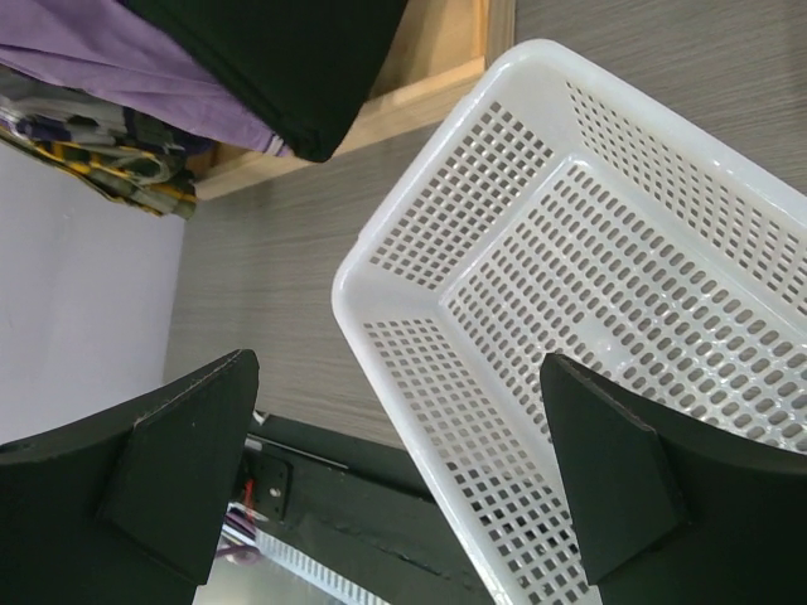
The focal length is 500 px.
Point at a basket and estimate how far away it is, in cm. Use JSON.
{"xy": [429, 227], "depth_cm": 41.8}
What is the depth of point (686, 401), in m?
0.34
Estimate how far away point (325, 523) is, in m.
0.54
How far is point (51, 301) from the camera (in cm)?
73.8
